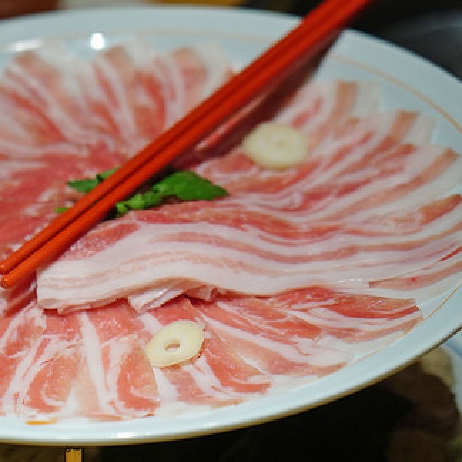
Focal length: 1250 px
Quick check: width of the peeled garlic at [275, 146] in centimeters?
1.5
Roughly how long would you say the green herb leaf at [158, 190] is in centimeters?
5.0
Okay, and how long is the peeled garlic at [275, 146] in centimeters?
2.2
